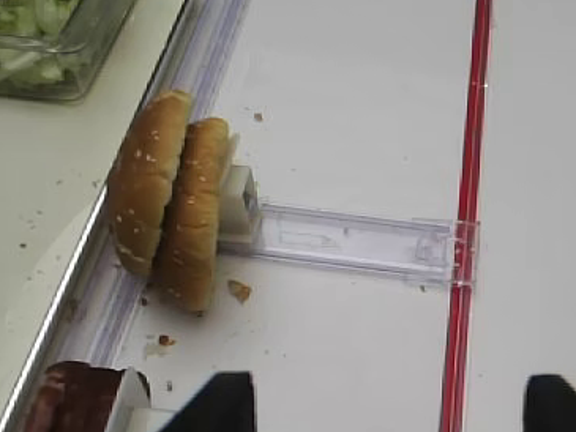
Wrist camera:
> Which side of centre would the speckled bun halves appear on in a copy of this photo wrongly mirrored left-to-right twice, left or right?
left
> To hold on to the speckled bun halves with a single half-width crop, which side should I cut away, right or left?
right
